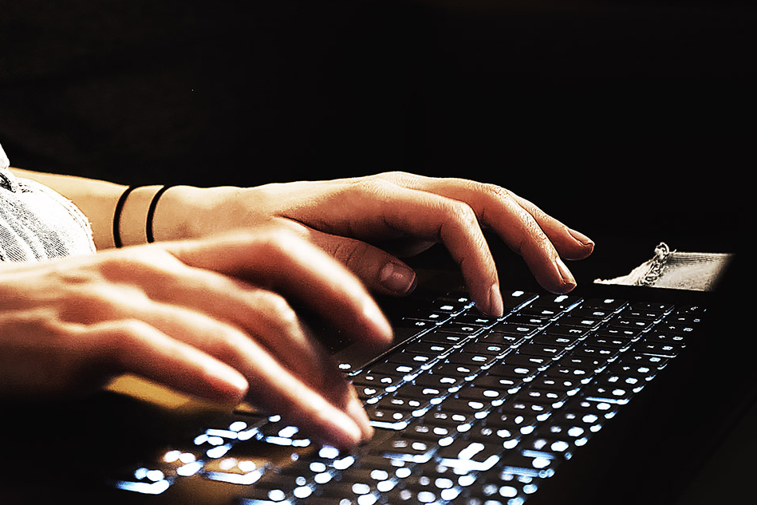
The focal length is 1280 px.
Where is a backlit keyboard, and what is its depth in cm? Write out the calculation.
Pixel: (442, 415)
Opposite edges: (114, 483), (692, 332)
Apparent span = √((692 - 114)² + (483 - 332)²) = 597 px
Actual span ≈ 23.0 cm
Depth = focal length × actual span / apparent span = 1280 × 23.0 / 597 = 49.3 cm
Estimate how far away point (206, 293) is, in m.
0.47
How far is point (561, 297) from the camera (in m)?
0.69
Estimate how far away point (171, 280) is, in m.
0.48
